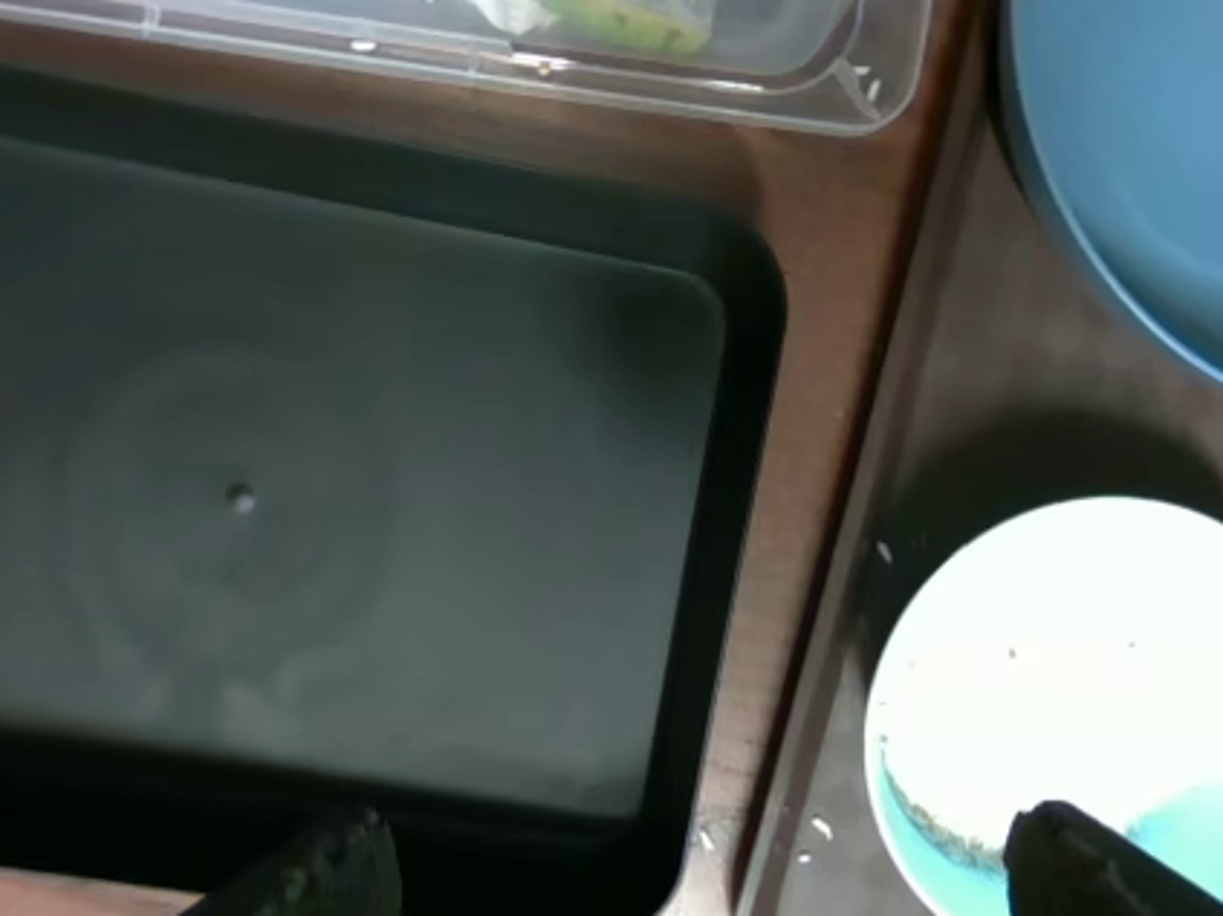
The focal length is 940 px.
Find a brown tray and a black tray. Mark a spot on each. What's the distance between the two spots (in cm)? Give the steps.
Brown tray: pixel (1039, 408), depth ≈ 27.7 cm
Black tray: pixel (267, 417), depth ≈ 26.2 cm
Gap in the image plane ≈ 22.1 cm
Depth gap = 27.7 − 26.2 = 1.5 cm
Distance = √(gap in the image plane² + depth gap²) = √(22.1² + 1.5²) = 22.2 cm
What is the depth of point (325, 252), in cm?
25.9
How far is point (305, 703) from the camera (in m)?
0.269
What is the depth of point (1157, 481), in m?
0.282
